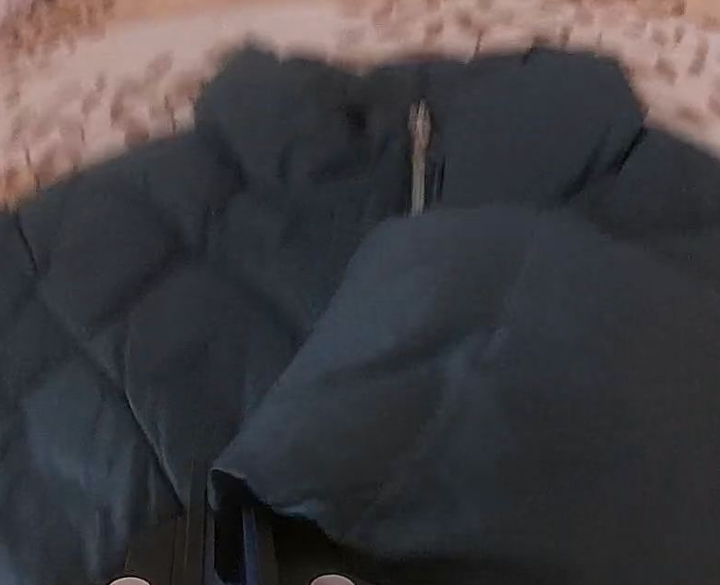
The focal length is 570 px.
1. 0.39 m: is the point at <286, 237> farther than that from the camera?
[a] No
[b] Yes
[a]
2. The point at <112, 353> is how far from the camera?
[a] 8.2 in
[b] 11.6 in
[a]
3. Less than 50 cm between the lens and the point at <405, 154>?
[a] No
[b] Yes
[b]
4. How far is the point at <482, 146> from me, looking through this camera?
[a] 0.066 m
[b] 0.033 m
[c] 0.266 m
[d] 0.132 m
[c]
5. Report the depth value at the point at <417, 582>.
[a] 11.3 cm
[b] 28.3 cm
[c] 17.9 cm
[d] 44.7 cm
[a]
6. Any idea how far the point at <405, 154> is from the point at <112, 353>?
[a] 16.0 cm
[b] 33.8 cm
[a]
